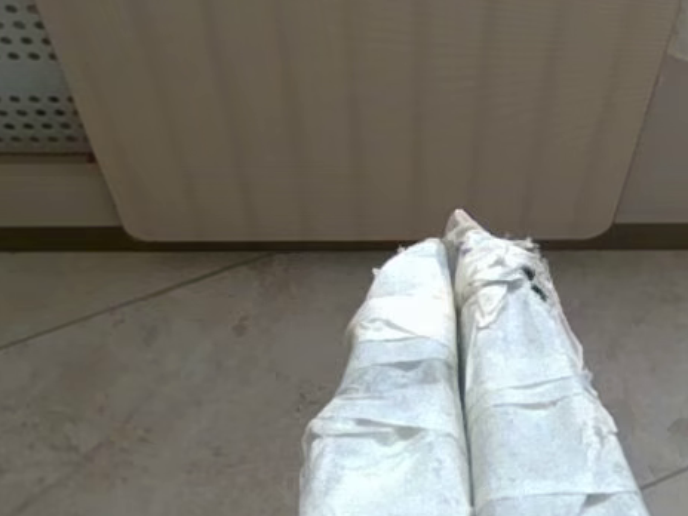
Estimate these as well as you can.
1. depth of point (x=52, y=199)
0.813 meters
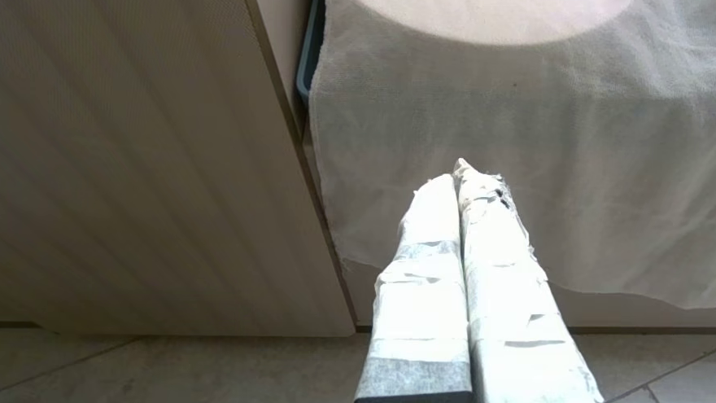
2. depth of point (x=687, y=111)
0.314 meters
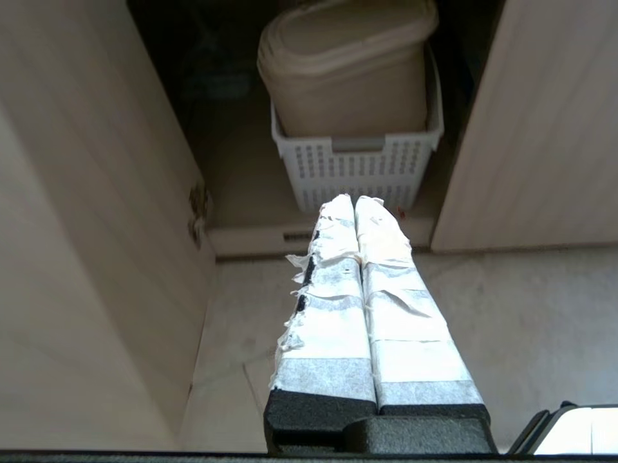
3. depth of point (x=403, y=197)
0.745 meters
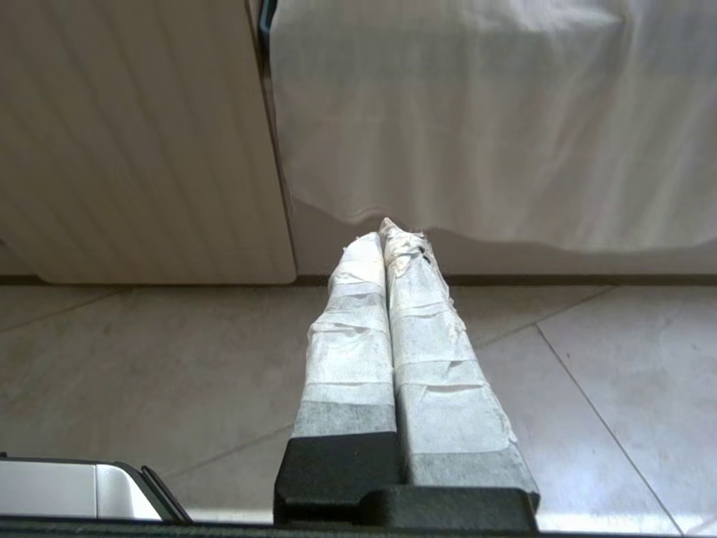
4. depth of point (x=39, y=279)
0.788 meters
